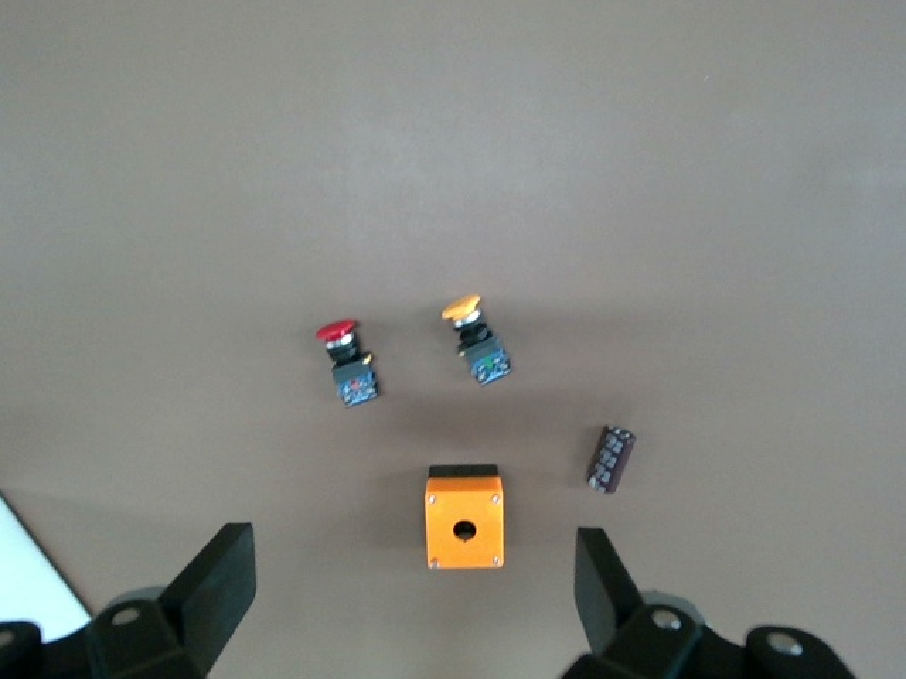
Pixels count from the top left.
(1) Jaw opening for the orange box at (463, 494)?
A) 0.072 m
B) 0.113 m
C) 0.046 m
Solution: A) 0.072 m
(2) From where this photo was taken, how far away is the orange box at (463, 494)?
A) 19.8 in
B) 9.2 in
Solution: A) 19.8 in
